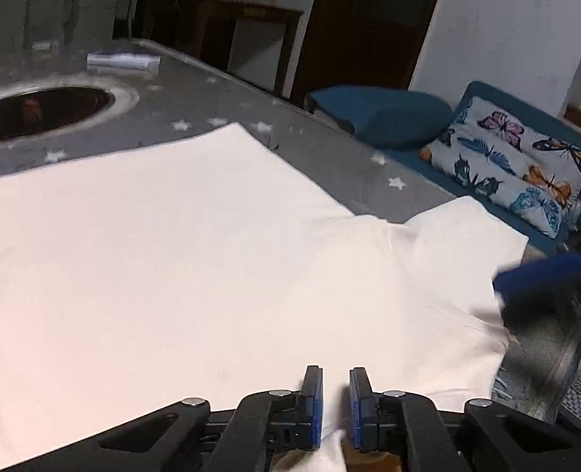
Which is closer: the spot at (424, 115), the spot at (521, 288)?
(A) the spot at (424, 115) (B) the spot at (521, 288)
B
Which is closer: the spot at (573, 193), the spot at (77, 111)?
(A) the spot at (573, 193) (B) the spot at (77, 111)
B
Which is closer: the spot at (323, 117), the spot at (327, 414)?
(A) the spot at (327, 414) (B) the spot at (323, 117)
A
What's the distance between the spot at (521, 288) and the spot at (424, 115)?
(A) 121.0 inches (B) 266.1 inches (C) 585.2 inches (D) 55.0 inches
D
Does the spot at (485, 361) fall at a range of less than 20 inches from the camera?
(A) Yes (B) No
A
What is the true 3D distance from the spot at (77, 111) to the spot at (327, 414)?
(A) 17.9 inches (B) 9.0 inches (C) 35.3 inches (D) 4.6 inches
A
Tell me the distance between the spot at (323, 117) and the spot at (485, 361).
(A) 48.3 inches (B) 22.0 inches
A
